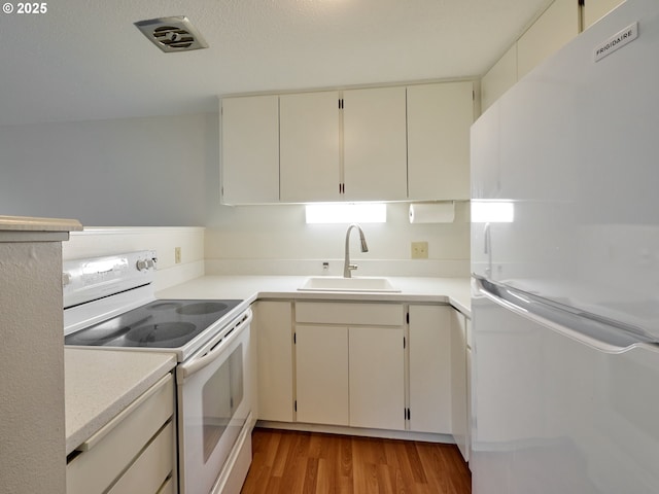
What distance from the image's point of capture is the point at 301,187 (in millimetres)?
1927

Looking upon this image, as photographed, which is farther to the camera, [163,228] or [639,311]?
[163,228]

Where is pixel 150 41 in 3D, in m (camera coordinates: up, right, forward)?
(1.02, -0.89, 1.42)

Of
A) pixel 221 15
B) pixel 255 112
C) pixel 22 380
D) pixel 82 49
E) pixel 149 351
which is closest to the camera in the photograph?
pixel 22 380

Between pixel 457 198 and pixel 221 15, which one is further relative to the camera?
pixel 457 198

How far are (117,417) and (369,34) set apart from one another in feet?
5.64

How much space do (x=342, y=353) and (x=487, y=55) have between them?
1.84 m

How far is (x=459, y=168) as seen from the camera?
70.9 inches

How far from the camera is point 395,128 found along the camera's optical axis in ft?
6.02

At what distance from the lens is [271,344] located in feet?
5.49

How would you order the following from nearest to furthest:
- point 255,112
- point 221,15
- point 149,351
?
point 149,351
point 221,15
point 255,112

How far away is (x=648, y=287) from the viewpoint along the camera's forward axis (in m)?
0.40

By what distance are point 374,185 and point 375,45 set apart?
752 mm

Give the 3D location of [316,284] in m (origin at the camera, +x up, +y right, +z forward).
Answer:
(-0.28, -0.09, 2.10)

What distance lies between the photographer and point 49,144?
7.98ft

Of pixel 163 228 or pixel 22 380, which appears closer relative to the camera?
pixel 22 380

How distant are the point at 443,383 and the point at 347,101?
1798 mm

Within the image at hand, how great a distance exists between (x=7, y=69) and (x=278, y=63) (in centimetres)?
154

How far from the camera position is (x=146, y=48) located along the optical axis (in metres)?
1.48

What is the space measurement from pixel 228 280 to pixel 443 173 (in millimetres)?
1630

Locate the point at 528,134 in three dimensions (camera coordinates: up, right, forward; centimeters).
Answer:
(26, 46, 66)

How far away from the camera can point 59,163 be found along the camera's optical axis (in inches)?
95.7

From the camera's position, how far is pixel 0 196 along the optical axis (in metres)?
2.48
